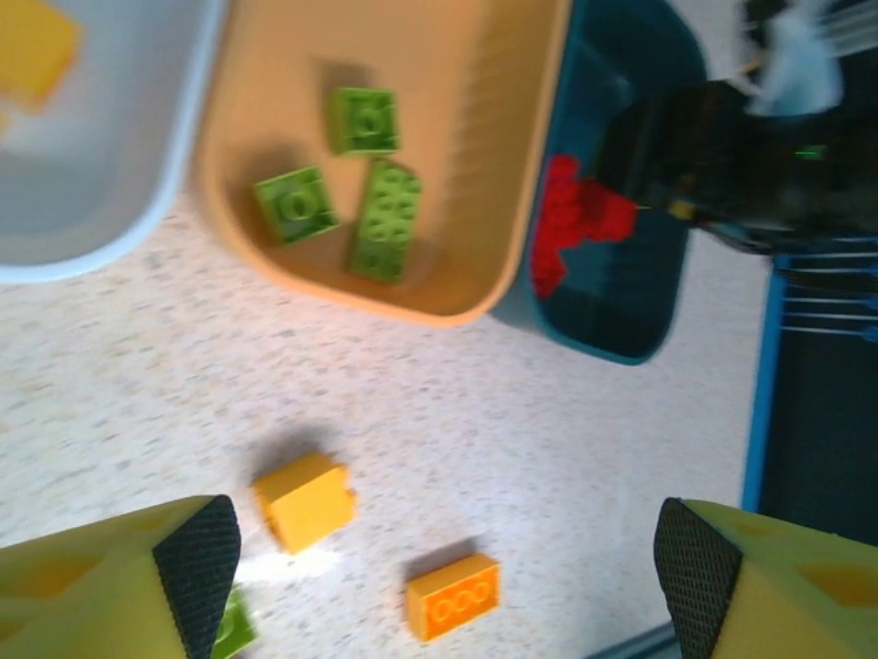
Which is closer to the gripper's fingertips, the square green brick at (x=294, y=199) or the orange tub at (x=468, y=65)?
the square green brick
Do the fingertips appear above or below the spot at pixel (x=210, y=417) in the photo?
below
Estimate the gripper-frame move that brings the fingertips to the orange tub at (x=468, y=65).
right: 0.5 inches / up: 2.7 inches / forward: 11.9 inches
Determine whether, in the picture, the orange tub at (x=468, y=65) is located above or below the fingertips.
above
